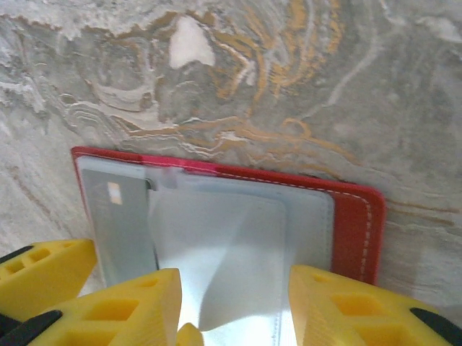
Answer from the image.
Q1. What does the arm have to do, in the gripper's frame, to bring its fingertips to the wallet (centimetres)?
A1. left by 0.0 centimeters, up by 0.9 centimeters and forward by 1.8 centimeters

